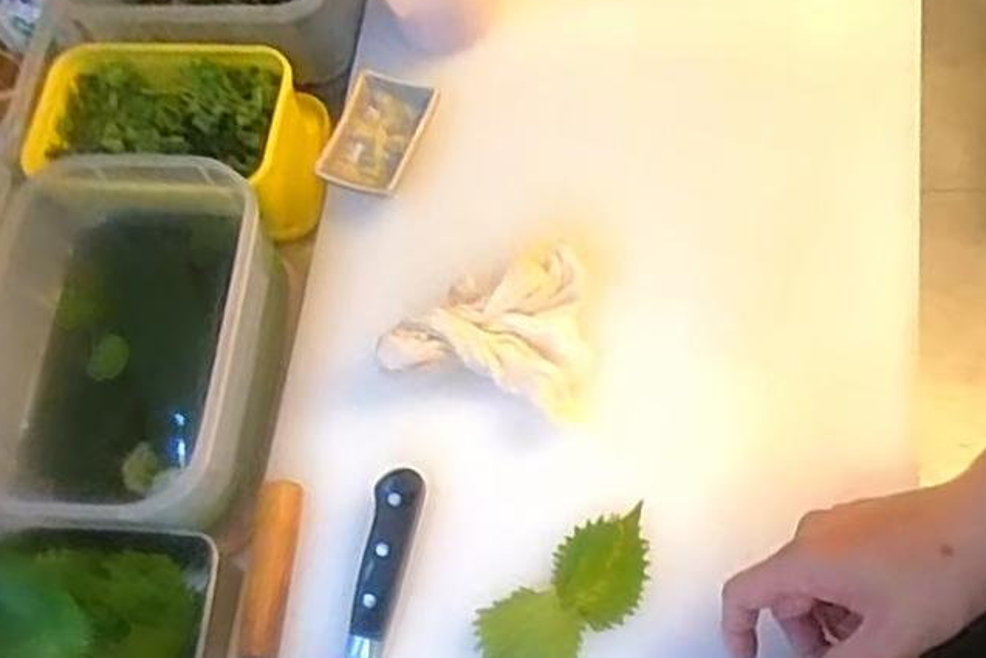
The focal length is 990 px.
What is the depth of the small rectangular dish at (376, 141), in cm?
70.2
